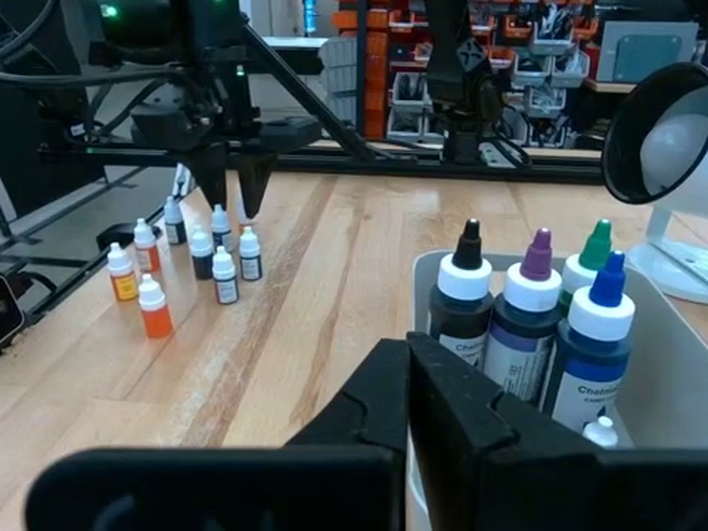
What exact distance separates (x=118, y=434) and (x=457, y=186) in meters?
0.508

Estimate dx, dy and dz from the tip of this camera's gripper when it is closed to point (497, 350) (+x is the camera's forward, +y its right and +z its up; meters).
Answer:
(0.150, 0.067, -0.027)

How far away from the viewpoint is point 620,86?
198.9 centimetres

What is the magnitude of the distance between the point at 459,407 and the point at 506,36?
2.281 metres

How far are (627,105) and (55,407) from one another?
49.2cm

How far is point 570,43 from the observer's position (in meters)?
1.974

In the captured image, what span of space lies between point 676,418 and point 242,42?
0.407 metres

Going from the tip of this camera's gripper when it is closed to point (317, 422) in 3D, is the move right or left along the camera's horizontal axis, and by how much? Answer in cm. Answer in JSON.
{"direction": "left", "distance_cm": 1.7}

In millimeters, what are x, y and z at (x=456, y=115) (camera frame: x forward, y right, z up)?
(642, 139, 202)

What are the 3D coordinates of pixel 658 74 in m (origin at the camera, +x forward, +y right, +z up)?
(0.384, 0.249, 0.156)

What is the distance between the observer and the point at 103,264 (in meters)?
0.459

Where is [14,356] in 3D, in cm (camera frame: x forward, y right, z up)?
(33.7, -24.1, -6.4)

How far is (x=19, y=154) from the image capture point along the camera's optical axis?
2.535 metres

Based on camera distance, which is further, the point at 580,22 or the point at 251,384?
the point at 580,22

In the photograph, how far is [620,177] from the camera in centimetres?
40.9

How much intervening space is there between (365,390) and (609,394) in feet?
0.674

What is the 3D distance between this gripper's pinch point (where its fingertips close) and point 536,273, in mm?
154

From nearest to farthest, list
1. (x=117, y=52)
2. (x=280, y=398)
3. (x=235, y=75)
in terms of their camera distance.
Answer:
1. (x=280, y=398)
2. (x=117, y=52)
3. (x=235, y=75)

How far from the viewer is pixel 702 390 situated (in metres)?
0.216

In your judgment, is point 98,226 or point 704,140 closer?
point 704,140

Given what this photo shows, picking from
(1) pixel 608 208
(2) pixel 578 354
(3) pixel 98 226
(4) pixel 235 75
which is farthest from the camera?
(3) pixel 98 226

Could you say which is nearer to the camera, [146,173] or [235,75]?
[235,75]

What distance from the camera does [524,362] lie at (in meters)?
0.253

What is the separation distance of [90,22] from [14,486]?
0.298m

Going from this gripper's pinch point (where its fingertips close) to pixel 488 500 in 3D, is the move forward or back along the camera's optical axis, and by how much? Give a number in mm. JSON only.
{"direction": "back", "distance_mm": 52}

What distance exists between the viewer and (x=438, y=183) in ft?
2.165

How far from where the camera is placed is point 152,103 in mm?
373
